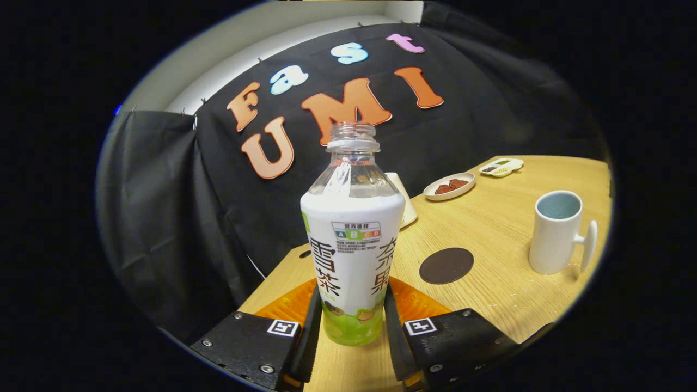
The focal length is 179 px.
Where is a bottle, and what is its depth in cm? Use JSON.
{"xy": [350, 244], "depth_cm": 8.2}
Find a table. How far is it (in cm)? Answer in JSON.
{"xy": [491, 228], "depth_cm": 27.1}
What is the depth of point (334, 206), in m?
0.08
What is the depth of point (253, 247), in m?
0.85
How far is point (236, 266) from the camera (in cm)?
70.9
